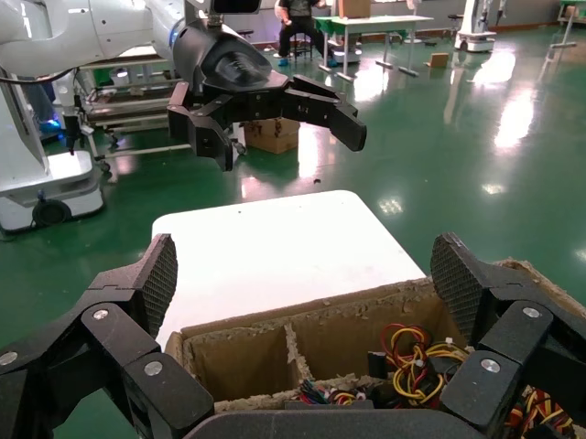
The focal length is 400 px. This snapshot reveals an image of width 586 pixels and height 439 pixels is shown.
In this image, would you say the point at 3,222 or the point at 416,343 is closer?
the point at 416,343

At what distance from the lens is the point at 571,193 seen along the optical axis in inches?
106.49

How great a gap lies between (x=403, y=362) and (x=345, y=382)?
0.05 metres

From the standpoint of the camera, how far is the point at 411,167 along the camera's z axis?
122.32 inches

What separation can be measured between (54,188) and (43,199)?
0.10m

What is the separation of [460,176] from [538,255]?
2.995ft

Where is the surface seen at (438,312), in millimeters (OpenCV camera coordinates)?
(169, 109, 472)

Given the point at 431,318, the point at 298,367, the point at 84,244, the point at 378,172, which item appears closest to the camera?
the point at 298,367

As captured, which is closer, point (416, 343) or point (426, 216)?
point (416, 343)

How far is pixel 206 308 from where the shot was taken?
83.3 centimetres

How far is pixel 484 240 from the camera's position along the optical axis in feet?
7.60

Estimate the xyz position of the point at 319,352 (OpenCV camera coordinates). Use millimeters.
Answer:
(28, 144, 430)

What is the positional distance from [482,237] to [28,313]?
8.095 feet

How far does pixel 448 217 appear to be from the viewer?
2.52 meters

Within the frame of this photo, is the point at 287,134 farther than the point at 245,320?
Yes

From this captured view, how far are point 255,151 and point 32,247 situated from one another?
6.074 feet

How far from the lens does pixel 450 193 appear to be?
2.76 metres

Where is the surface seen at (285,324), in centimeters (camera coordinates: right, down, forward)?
(-0.8, 10.5, 40.0)

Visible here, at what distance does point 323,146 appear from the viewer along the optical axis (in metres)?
3.49

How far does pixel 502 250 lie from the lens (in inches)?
88.13

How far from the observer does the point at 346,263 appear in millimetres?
962

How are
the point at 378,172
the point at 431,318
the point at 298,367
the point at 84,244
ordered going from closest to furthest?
the point at 298,367, the point at 431,318, the point at 84,244, the point at 378,172

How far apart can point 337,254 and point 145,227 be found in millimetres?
1870
